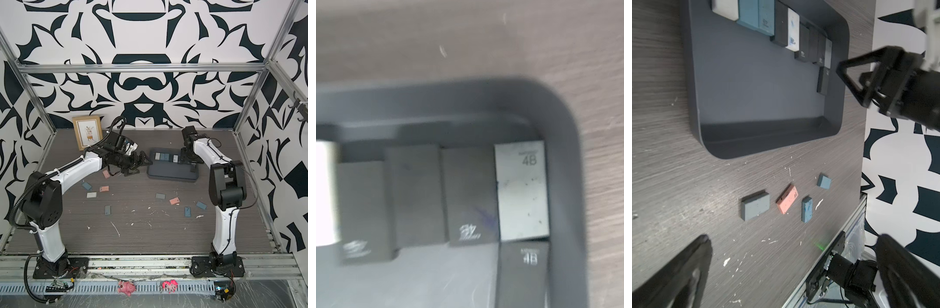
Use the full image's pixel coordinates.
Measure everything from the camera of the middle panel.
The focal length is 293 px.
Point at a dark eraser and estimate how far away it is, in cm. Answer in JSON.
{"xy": [519, 288], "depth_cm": 15.5}
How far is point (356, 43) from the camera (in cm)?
14.3
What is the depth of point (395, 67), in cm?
14.5
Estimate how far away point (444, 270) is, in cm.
15.5
